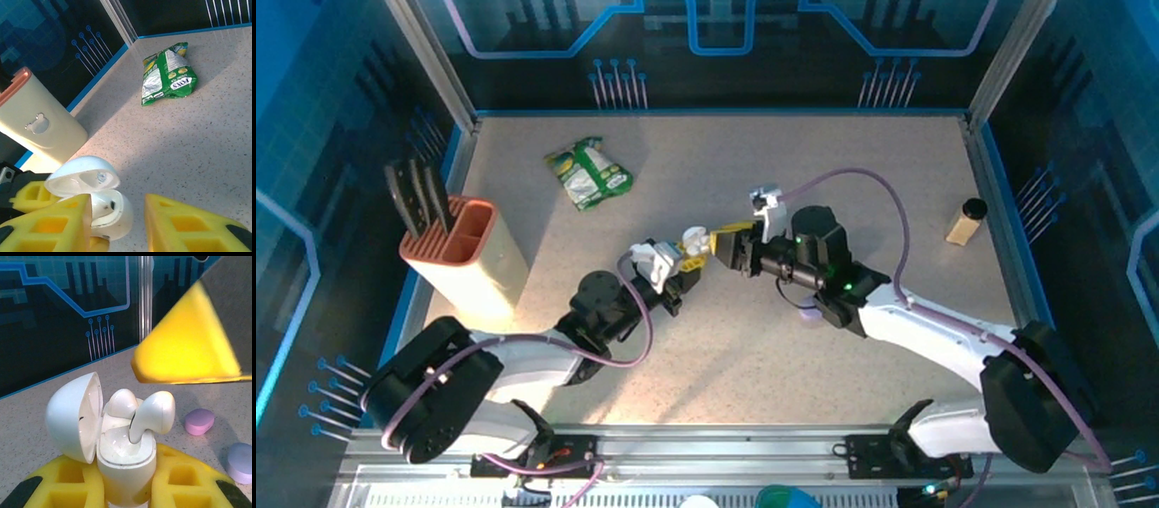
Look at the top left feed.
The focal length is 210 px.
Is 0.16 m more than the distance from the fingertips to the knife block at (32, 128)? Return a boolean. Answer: false
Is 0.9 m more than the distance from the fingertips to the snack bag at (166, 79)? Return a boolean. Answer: true
